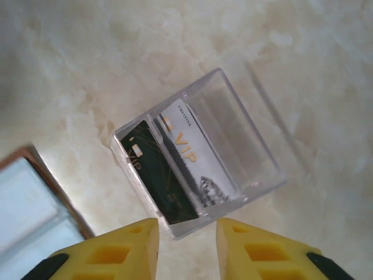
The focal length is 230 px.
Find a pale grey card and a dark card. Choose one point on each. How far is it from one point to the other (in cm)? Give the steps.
Pale grey card: pixel (196, 157), depth ≈ 18.8 cm
Dark card: pixel (163, 178), depth ≈ 19.8 cm
Difference in the image plane ≈ 3.4 cm
Depth difference = 19.8 - 18.8 = 1.0 cm
Straight-line distance = √(difference in the image plane² + depth difference²) = √(3.4² + 1.0²) = 3.5 cm
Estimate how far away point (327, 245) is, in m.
0.237
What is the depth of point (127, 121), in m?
0.233
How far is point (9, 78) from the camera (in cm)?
22.9
